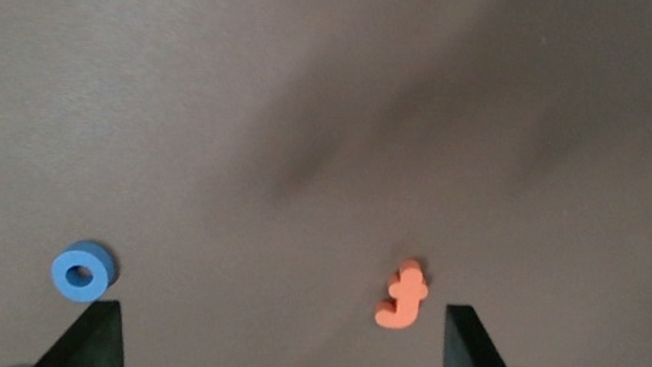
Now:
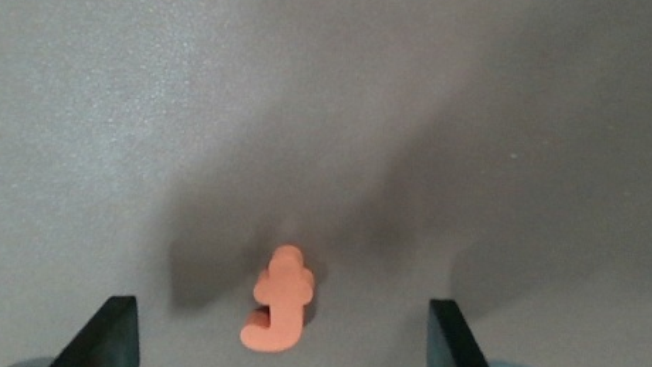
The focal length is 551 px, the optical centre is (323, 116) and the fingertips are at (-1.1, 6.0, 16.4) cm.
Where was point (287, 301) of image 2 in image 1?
[410, 296]
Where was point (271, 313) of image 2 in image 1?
[397, 303]
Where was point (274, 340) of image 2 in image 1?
[399, 321]
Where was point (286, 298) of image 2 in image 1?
[411, 294]
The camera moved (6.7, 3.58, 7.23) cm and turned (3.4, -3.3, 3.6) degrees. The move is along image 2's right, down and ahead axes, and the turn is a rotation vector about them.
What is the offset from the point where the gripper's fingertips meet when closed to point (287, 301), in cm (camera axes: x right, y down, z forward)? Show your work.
Match in image 1: (410, 296)
Lens distortion: small
Without the rotation = (410, 296) rotated by (-3.4, 3.3, -3.6) degrees = (458, 328)
Disparity in x = 458 - 287 = 171 px
Pixels from centre = 458 - 323 = 135 px
Depth = (focal length * move right - pixels from centre * move ahead) / disparity = (551 * 6.7 - 135 * 7.23) / 171 = (3691.7 - 976.05) / 171 = 2715.65 / 171 = 15.9 cm
Right of the camera = (x - centre x) * depth / focal length = (287 - 323) * 15.9 / 551 = -1.0 cm
Down from the camera = (y - centre y) * depth / focal length = (301 - 116) * 15.9 / 551 = 5.3 cm
From the fingertips = (right, down, depth) - fingertips = (-1.0, 5.3, 15.9) - (-1.1, 6.0, 16.4) = (0.1, -0.7, -0.5) cm
If I closed now, would that point be between the fingertips? yes
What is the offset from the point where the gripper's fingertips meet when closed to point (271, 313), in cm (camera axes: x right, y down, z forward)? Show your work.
Match in image 1: (397, 303)
Lens distortion: small
Without the rotation = (397, 303) rotated by (-3.4, 3.3, -3.6) degrees = (445, 336)
Disparity in x = 445 - 271 = 174 px
Pixels from centre = 445 - 323 = 122 px
Depth = (focal length * move right - pixels from centre * move ahead) / disparity = (551 * 6.7 - 122 * 7.23) / 174 = (3691.7 - 882.06) / 174 = 2809.64 / 174 = 16.1 cm
Right of the camera = (x - centre x) * depth / focal length = (271 - 323) * 16.1 / 551 = -1.5 cm
Down from the camera = (y - centre y) * depth / focal length = (313 - 116) * 16.1 / 551 = 5.8 cm
From the fingertips = (right, down, depth) - fingertips = (-1.5, 5.8, 16.1) - (-1.1, 6.0, 16.4) = (-0.4, -0.2, -0.3) cm
If I closed now, would that point be between the fingertips? yes
